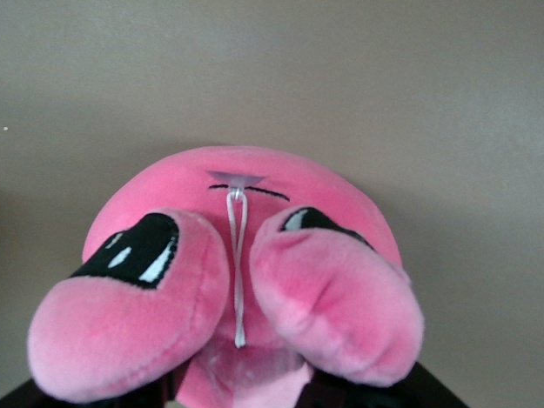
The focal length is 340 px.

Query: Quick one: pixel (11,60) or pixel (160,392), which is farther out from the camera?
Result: Pixel (11,60)
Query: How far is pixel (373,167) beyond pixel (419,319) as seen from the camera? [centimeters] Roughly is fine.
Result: Approximately 15 centimetres
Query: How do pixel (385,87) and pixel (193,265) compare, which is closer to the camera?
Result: Pixel (193,265)
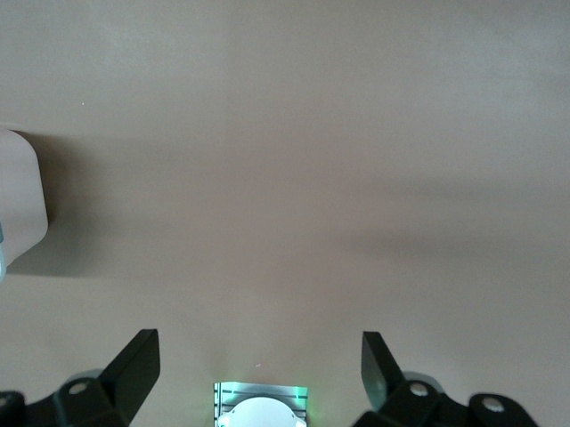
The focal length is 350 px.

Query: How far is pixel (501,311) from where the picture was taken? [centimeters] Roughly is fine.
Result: Approximately 64 centimetres
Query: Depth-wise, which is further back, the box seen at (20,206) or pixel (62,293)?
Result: Pixel (62,293)
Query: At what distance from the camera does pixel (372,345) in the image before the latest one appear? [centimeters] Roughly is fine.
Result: Approximately 9 centimetres
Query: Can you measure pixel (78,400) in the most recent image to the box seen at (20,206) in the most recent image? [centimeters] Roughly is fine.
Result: Approximately 51 centimetres
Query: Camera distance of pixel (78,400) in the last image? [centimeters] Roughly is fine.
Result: Approximately 10 centimetres
